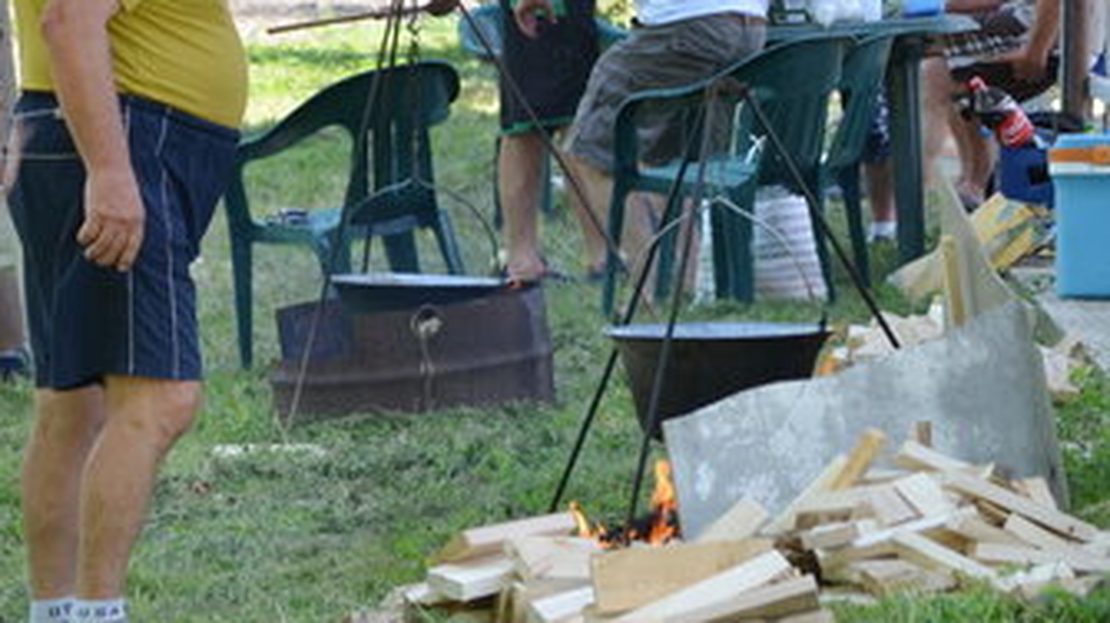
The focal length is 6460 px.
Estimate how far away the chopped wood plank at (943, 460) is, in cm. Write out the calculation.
Edges: (900, 450), (988, 480)
Real size ≈ 18.3 cm
Size in the image = √((988 - 900)² + (480 - 450)²) = 93 px
Depth = focal length × real size / size in the image = 6460 × 18.3 / 93 = 1271.2 cm
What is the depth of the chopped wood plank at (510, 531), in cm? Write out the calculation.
Edges: (437, 558), (582, 521)
Real size ≈ 28.9 cm
Size in the image = √((582 - 437)² + (558 - 521)²) = 150 px
Depth = focal length × real size / size in the image = 6460 × 28.9 / 150 = 1244.6 cm
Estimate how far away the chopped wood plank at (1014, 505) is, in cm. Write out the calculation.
Edges: (944, 475), (1102, 542)
Real size ≈ 32.5 cm
Size in the image = √((1102 - 944)² + (542 - 475)²) = 172 px
Depth = focal length × real size / size in the image = 6460 × 32.5 / 172 = 1220.6 cm
